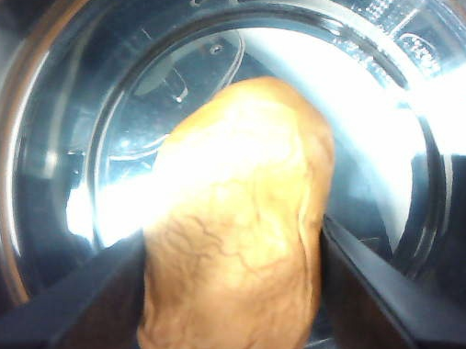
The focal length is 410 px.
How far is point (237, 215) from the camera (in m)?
0.097
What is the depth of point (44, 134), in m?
0.155
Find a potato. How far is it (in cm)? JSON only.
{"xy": [244, 169], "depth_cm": 9.8}
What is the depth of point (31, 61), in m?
0.143
